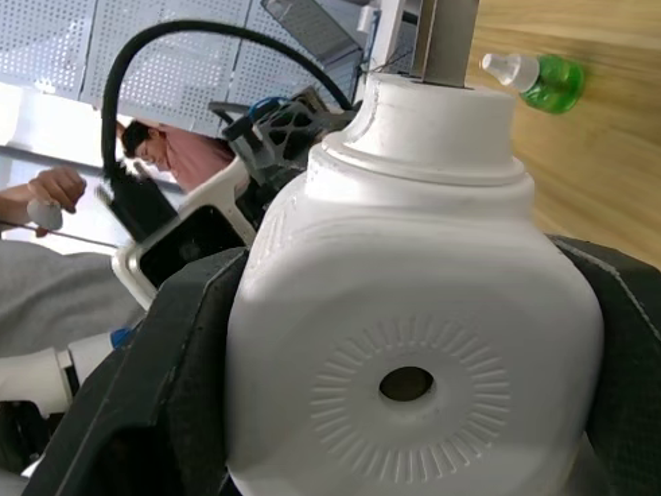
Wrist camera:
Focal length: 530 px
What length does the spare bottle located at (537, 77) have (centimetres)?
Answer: Around 8 cm, longest side.
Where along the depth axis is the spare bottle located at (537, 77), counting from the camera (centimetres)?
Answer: It's 42 cm away.
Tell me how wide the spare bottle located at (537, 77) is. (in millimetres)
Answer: Something like 37 mm.
